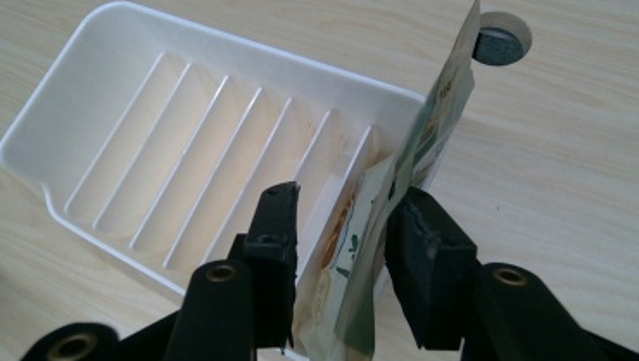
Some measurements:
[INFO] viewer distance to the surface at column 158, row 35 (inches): 9.7
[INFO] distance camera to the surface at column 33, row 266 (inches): 11.4
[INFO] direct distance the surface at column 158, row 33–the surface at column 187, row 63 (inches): 1.0
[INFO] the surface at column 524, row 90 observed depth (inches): 10.7
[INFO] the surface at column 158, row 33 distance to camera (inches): 9.6
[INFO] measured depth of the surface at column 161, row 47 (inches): 10.1
